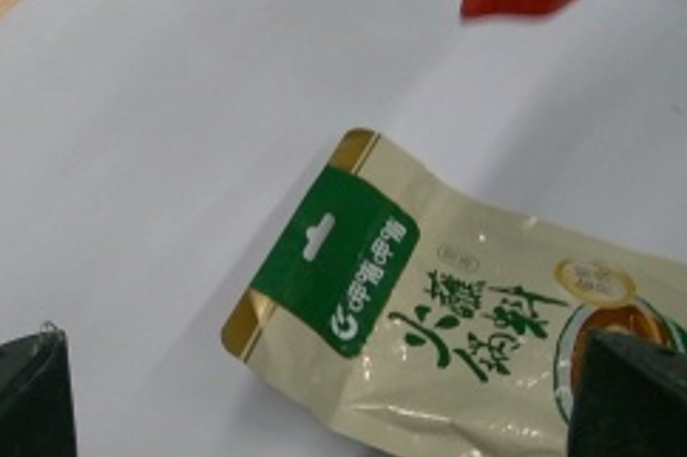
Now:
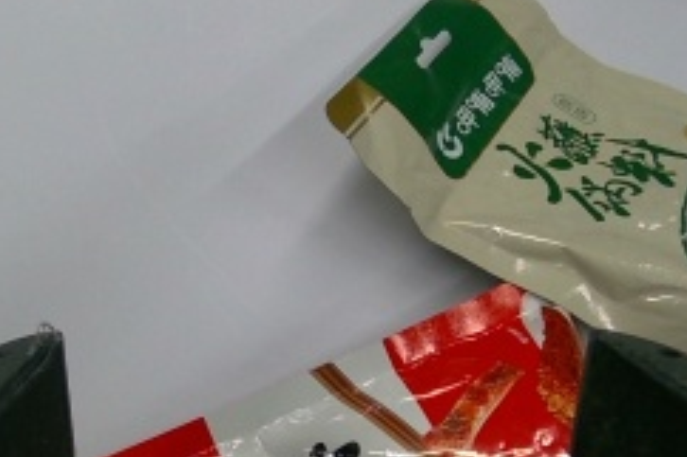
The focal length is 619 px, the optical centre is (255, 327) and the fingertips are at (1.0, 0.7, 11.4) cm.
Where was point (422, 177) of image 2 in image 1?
[319, 370]
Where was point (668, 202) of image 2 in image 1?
[542, 356]
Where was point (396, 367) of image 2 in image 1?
out of view
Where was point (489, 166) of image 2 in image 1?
[382, 338]
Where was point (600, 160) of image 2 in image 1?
[483, 312]
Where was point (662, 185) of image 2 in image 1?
[537, 337]
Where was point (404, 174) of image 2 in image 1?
[302, 374]
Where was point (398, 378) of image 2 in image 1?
out of view
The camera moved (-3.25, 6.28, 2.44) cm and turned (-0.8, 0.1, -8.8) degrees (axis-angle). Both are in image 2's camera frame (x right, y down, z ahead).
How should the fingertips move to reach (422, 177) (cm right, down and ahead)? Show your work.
In image 1: (319, 370)
Lens distortion: small
Corrected for the turn = (319, 370) rotated by (0.8, -0.1, 8.8) degrees = (311, 371)
Parallax in y = 371 - 177 = 194 px
Pixels from centre = 371 - 327 = 44 px
Depth = (focal length · move down - pixels from centre · move ahead) / parallax = (619 · 6.28 - 44 · 2.44) / 194 = (3887.32 - 107.36) / 194 = 3779.96 / 194 = 19.5 cm
Right of the camera = (x - centre x) · depth / focal length = (422 - 255) · 19.5 / 619 = 5.3 cm
Down from the camera = (y - centre y) · depth / focal length = (177 - 327) · 19.5 / 619 = -4.7 cm
Offset = (right, down, depth) - fingertips = (5.3, -4.7, 19.5) - (1.0, 0.7, 11.4) = (4.3, -5.4, 8.1) cm
Between the fingers? no
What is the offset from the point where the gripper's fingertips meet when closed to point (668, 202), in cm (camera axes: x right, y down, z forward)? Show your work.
In image 1: (542, 356)
Lens distortion: small
Corrected for the turn = (542, 356) rotated by (0.8, -0.1, 8.8) degrees = (533, 391)
Parallax in y = 391 - 202 = 189 px
Pixels from centre = 391 - 327 = 64 px
Depth = (focal length · move down - pixels from centre · move ahead) / parallax = (619 · 6.28 - 64 · 2.44) / 189 = (3887.32 - 156.16) / 189 = 3731.16 / 189 = 19.7 cm
Right of the camera ≈ 13.3 cm
Down from the camera ≈ -4.0 cm
Offset = (right, down, depth) - fingertips = (13.3, -4.0, 19.7) - (1.0, 0.7, 11.4) = (12.3, -4.7, 8.3) cm
Between the fingers? no
